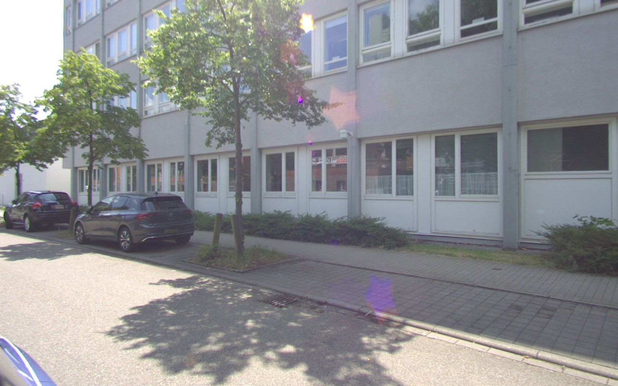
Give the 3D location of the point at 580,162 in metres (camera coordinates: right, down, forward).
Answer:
(6.34, -0.68, 8.36)

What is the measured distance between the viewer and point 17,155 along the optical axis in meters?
16.6

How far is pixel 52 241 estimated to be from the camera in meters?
11.8

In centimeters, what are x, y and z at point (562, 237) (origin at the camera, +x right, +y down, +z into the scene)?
(488, 83, 692)

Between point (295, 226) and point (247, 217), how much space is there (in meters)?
2.40

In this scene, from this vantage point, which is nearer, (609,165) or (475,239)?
(609,165)

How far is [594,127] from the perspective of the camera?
8.19 metres

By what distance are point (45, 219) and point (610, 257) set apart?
1734 cm

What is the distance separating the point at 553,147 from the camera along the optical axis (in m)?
8.70

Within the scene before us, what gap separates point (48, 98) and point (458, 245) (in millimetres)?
13551

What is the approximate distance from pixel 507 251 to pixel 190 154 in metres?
14.0

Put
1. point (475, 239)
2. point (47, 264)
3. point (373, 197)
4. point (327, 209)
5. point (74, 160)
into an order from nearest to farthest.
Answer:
1. point (47, 264)
2. point (475, 239)
3. point (373, 197)
4. point (327, 209)
5. point (74, 160)

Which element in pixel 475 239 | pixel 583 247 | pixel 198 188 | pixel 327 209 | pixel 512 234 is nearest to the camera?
pixel 583 247

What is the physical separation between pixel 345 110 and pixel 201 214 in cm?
697

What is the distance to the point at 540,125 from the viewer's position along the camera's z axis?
8726mm

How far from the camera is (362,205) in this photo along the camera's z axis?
11.8m

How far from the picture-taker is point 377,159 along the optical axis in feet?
43.2

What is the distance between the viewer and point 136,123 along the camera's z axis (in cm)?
1363

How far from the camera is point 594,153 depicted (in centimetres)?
817

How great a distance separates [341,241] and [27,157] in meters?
15.8

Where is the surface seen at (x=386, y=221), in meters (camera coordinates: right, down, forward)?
(2.40, 0.86, 11.29)

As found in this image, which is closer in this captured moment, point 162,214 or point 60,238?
point 162,214

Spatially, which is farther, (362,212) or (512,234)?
(362,212)
